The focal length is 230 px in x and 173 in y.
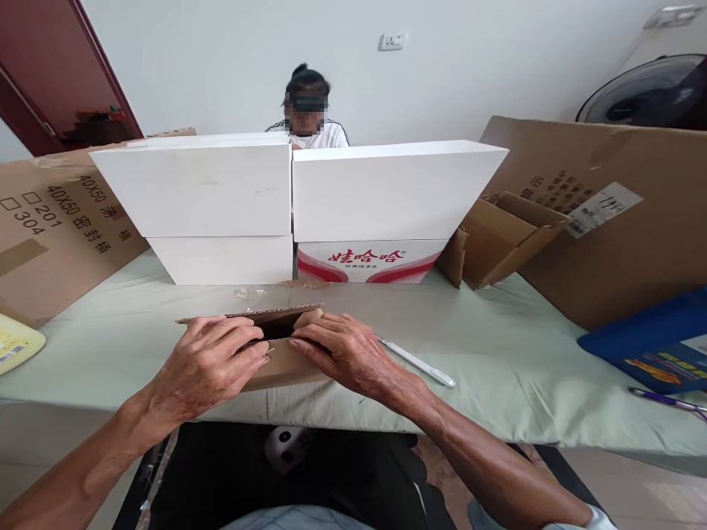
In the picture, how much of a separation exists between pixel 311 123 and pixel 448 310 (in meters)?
1.106

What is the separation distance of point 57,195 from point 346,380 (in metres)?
0.786

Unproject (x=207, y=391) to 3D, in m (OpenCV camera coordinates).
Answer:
(-0.125, 0.151, 0.175)

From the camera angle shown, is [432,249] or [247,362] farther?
[432,249]

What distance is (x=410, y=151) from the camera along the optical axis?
449 mm

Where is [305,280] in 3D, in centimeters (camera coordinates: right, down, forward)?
(-13.7, 6.1, 65.2)

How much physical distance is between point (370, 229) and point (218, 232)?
0.337 meters

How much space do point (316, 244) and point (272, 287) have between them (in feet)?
0.684

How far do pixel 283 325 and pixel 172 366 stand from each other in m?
0.192

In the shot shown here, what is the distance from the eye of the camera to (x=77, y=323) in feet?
1.266

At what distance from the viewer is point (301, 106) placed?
968 mm

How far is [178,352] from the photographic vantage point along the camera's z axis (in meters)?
0.188

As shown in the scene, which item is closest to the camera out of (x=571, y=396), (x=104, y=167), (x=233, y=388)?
(x=233, y=388)

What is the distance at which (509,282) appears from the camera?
793mm

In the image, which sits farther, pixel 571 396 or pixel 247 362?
pixel 571 396

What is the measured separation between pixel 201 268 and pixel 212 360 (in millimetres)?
457

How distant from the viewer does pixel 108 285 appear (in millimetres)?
491

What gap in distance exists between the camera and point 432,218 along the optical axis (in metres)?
0.553

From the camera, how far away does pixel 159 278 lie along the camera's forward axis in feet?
1.845

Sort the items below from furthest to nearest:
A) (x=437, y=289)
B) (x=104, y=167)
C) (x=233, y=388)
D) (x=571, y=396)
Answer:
(x=437, y=289) → (x=571, y=396) → (x=104, y=167) → (x=233, y=388)

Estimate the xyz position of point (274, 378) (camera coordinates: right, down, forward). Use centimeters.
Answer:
(-10.4, 20.5, 29.5)

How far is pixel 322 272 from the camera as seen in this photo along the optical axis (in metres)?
0.650

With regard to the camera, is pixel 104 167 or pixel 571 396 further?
pixel 571 396
